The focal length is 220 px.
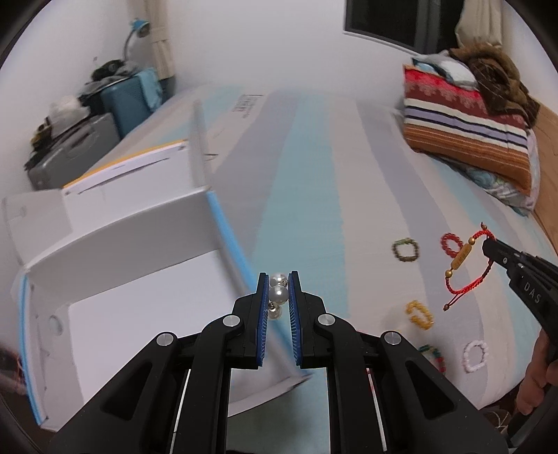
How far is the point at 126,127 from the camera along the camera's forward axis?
0.76 meters

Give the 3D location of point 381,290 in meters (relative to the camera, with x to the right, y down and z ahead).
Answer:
(0.161, 0.095, 0.298)

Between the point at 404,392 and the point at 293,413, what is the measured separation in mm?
230

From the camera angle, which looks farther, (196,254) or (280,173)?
(280,173)

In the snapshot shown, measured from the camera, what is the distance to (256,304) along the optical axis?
0.297ft

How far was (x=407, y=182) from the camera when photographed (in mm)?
531

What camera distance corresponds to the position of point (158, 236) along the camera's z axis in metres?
0.26

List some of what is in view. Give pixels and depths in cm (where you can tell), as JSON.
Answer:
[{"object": "striped pillow", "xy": [467, 126]}, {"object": "pearl earring", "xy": [279, 294], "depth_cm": 11.5}, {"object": "open white box", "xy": [133, 300], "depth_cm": 26.2}]

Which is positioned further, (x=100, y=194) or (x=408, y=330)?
(x=100, y=194)

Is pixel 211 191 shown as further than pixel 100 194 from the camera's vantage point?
No

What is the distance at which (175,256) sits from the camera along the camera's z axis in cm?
29.9

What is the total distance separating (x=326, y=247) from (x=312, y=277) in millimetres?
64

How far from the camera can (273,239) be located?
1.178ft

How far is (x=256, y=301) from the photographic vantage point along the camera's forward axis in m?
0.09

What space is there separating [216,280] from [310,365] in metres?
0.26

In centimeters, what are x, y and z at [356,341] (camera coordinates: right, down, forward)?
(2.6, 3.8, 6.2)

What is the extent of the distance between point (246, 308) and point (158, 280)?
26.9 cm

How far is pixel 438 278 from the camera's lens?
0.31m
